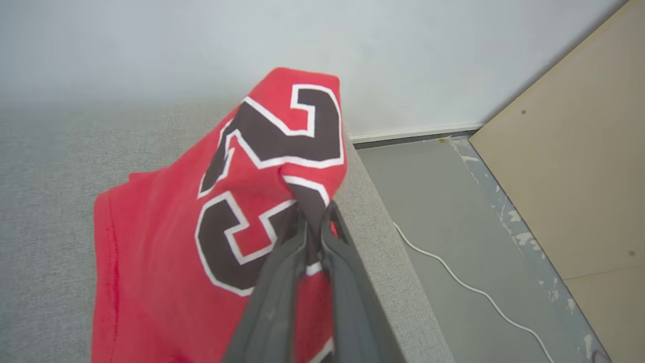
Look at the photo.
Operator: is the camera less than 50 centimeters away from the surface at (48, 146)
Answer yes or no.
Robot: yes
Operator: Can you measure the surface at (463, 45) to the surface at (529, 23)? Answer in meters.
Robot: 0.157 meters or so.
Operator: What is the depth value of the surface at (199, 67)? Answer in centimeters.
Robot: The depth is 37.0 centimeters.
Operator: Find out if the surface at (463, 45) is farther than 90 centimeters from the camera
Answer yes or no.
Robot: no
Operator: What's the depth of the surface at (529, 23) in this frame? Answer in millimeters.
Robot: I'd estimate 487 millimeters.
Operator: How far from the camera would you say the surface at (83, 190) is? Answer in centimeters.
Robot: The depth is 21.9 centimeters.
